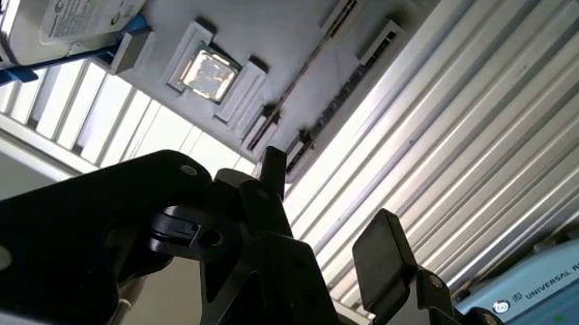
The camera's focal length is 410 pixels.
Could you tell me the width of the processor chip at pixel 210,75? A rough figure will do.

3 cm.

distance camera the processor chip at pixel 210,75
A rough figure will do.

32 cm.

